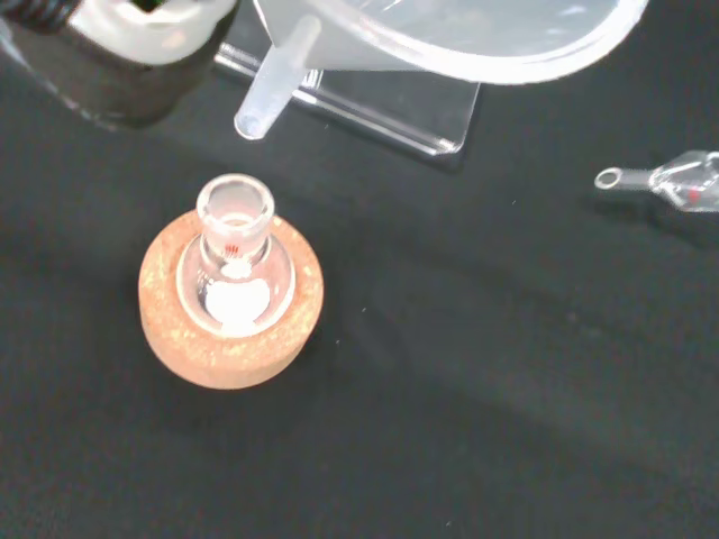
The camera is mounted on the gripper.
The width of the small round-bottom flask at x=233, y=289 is 8.3cm.
